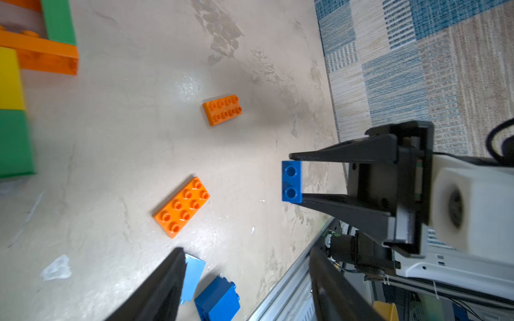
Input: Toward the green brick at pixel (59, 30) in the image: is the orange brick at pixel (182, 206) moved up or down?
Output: up
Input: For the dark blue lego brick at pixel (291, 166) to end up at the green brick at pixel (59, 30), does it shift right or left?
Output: left
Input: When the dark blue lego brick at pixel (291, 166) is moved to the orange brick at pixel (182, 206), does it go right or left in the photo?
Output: left
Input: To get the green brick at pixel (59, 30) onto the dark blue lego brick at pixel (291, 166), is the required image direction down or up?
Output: down
